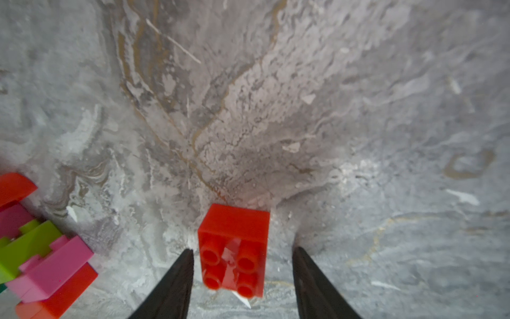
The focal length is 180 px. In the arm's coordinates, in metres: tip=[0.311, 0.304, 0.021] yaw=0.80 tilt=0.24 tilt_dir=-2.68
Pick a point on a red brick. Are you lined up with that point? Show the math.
Red brick: at (234, 229)
Where the gripper would land: (246, 258)
Offset right in the image: about -0.005 m
Offset up in the image: about 0.022 m
Image right, in the arm's axes = (cos(yaw), sin(yaw)) = (cos(0.80), sin(0.80)) = (0.697, 0.717)
Image up, in the arm's axes = (-sin(yaw), cos(yaw)) = (-0.717, 0.697)
Move = offset right * image right + offset up * image up = -0.005 * (0.697, 0.717) + 0.022 * (-0.717, 0.697) = (-0.019, 0.012) m
Target = tip + move = (0.311, 0.304) + (-0.019, 0.012) = (0.292, 0.316) m
Distance to move = sqrt((-0.019)^2 + 0.012^2) = 0.022 m
Lined up (within 0.02 m)? 0.022 >= 0.02, so no
